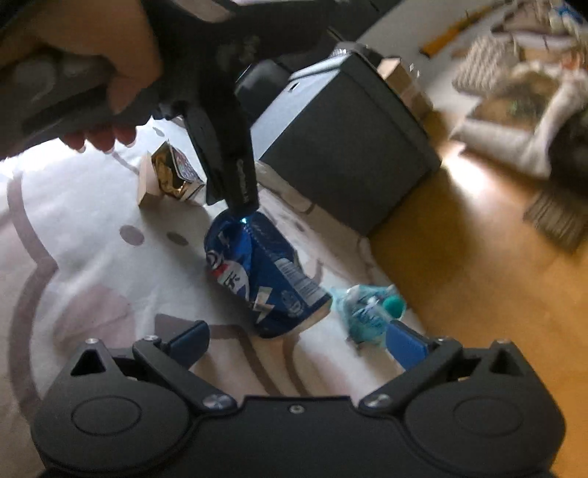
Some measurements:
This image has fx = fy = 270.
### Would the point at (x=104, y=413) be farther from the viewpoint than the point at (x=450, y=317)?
no

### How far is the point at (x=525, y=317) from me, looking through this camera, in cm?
33.8

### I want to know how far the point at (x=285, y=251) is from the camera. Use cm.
20.2

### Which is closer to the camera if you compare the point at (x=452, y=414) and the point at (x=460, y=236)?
point at (x=452, y=414)

